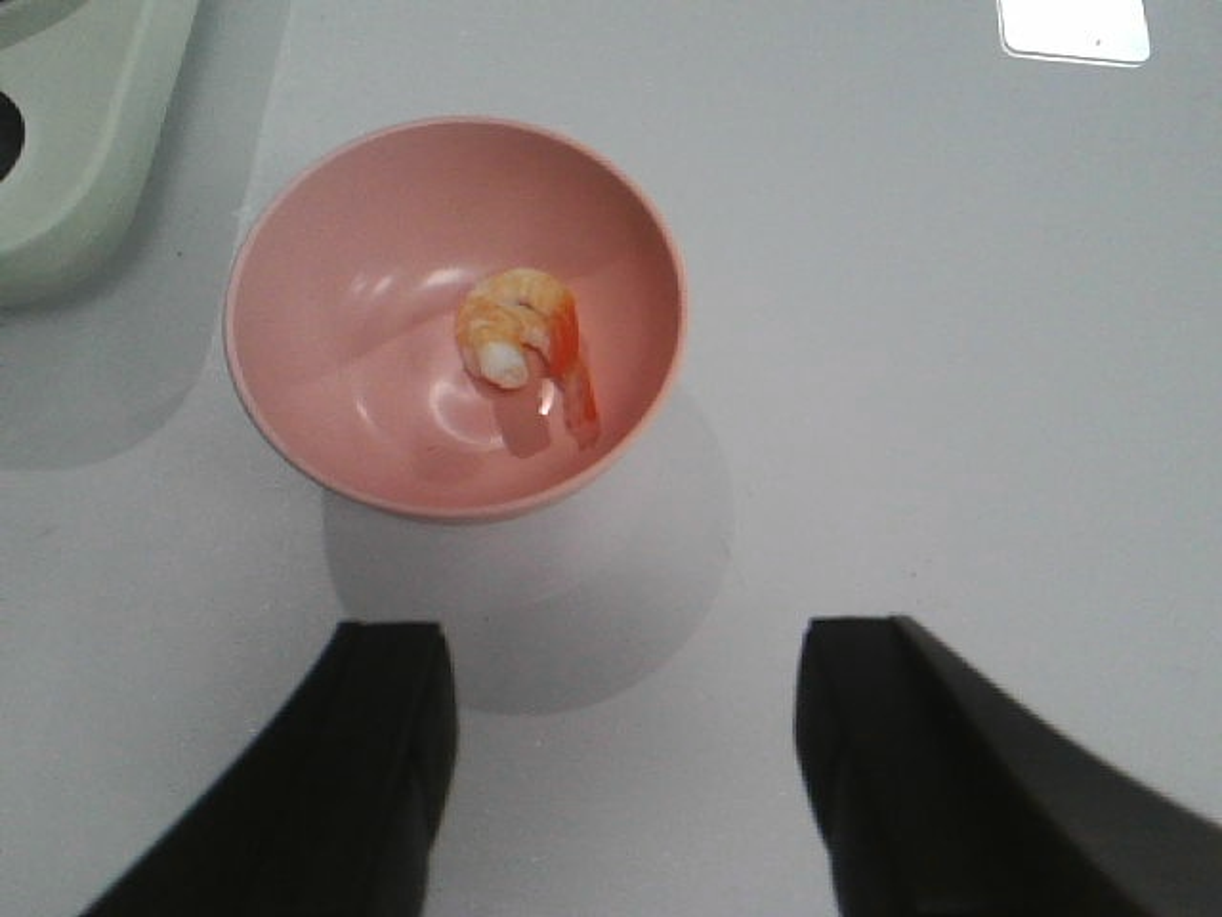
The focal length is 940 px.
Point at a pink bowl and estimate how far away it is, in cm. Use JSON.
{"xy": [358, 266], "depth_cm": 31.3}
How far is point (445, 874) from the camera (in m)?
0.274
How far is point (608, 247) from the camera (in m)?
0.311
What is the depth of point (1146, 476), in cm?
33.1
